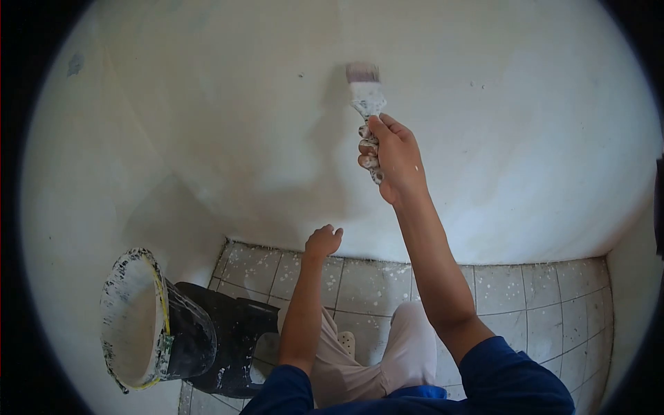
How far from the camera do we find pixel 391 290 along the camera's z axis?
2.711 ft

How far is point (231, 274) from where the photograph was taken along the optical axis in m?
0.92

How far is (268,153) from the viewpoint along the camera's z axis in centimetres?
49.2

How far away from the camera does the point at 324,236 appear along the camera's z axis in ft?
1.58

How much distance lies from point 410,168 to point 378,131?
0.208ft

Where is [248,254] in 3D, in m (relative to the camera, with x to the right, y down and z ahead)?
(-0.498, 0.250, 0.981)

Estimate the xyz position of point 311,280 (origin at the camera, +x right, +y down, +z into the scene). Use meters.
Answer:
(-0.066, 0.138, 0.370)

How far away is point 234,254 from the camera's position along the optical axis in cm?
99.2

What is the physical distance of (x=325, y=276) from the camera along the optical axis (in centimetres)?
89.5

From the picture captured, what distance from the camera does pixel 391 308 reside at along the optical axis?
0.79m

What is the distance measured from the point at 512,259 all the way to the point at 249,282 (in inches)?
49.71

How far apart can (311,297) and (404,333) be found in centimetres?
34.4

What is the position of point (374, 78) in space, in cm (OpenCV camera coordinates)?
(4.2, -19.2, 27.7)

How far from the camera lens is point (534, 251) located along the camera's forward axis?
714mm

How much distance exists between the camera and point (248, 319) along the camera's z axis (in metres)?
0.45

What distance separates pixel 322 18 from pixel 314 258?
0.45 meters

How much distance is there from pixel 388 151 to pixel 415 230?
99 mm
